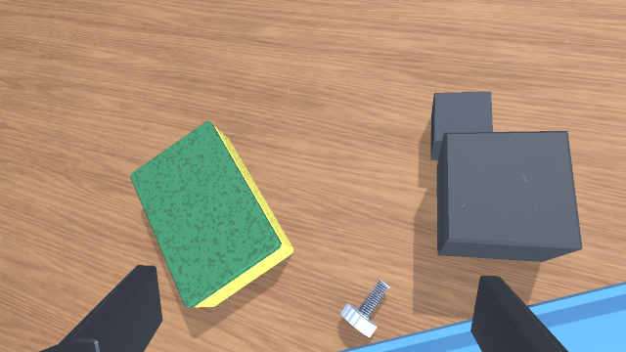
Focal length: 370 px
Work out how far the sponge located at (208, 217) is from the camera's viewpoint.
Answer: 0.214 m.
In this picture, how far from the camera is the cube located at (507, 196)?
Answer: 0.159 m.
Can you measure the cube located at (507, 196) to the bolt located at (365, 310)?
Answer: 0.090 m.
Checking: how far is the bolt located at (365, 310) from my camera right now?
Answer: 0.194 m.
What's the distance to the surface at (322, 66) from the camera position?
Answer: 0.264 m.
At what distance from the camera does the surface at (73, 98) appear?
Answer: 0.313 m.
